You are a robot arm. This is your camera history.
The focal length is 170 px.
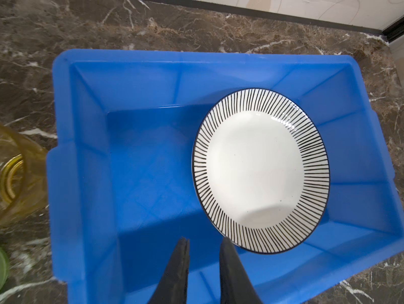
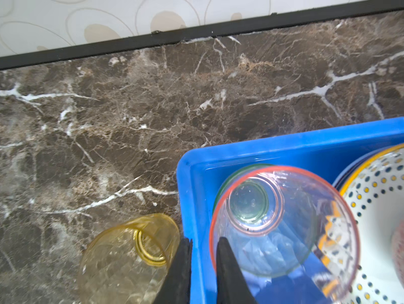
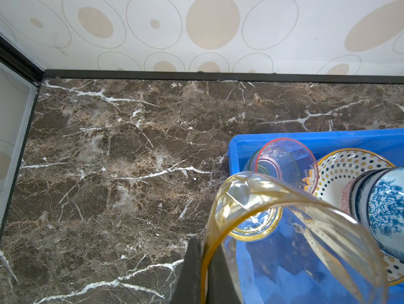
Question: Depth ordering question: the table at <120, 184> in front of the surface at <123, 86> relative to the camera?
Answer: Yes

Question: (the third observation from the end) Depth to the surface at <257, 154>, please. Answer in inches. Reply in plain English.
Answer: Estimated at 9.8 in.

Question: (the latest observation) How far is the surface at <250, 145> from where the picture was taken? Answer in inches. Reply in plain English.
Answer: I'd say 11.4 in.

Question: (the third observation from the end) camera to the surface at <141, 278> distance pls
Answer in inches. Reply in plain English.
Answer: About 8.2 in.

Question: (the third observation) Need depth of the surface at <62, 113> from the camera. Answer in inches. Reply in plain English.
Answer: The surface at <62, 113> sits about 15.0 in away.

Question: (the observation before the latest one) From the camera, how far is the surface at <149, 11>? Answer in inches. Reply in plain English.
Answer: That's 9.9 in.

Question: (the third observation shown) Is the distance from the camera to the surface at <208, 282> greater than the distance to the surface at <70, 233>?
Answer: No

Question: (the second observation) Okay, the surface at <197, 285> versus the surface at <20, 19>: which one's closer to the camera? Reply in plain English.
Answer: the surface at <197, 285>

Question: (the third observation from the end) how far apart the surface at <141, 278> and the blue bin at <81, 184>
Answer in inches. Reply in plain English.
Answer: roughly 5.6 in

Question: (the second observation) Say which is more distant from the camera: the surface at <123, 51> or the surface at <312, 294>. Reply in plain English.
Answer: My answer is the surface at <123, 51>.

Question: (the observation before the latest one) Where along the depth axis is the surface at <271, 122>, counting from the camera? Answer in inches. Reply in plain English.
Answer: About 9.3 in from the camera.

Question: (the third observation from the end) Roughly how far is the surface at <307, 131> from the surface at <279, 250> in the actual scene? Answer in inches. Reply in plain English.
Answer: About 6.4 in apart.

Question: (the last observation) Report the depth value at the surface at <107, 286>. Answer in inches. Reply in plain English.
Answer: It's 11.9 in away.

